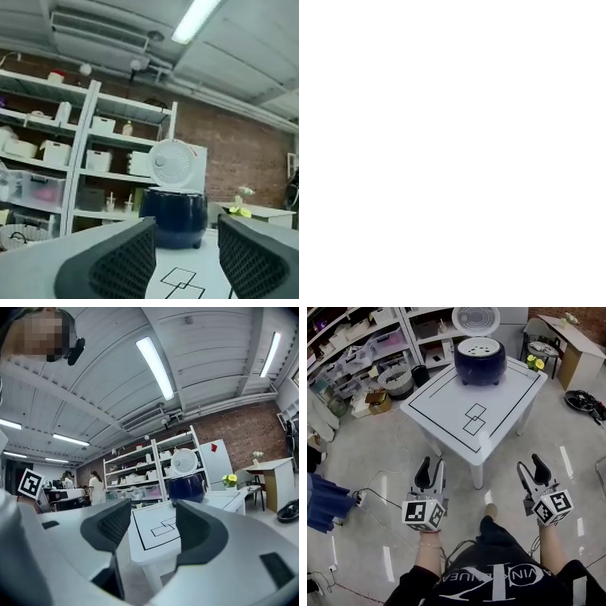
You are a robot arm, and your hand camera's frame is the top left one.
<question>Between the spot at pixel [286, 80] and the cooker at [174, 215], which is nearer the lens? Use a full sentence.</question>
<answer>Between the cooker at [174, 215] and the spot at pixel [286, 80], the one that comes first in depth is the cooker at [174, 215].</answer>
<question>Judging by depth only, is the spot at pixel [236, 64] nearer to the viewer than the spot at pixel [55, 167]?</question>
<answer>no</answer>
<question>Looking at this photo, what's the depth of the spot at pixel [50, 112]? Use a full sentence.</question>
<answer>The range from the camera to the spot at pixel [50, 112] is 2.29 m.</answer>
<question>I'm trying to tell which is farther from the camera, the spot at pixel [200, 221] or the spot at pixel [251, 101]. Use a full sentence.</question>
<answer>Ranking the spot at pixel [200, 221] and the spot at pixel [251, 101] by depth, the farther comes out as the spot at pixel [251, 101].</answer>
<question>Taking depth into account, what's the distance between the cooker at [174, 215] and the spot at pixel [251, 101]? Use a full sentence.</question>
<answer>The 3D distance between the cooker at [174, 215] and the spot at pixel [251, 101] comes to 3.52 m.</answer>
<question>Checking: how far is the spot at pixel [108, 130] from my camera right now? Use a full sentence.</question>
<answer>The spot at pixel [108, 130] lies at roughly 1.89 m from the camera.</answer>
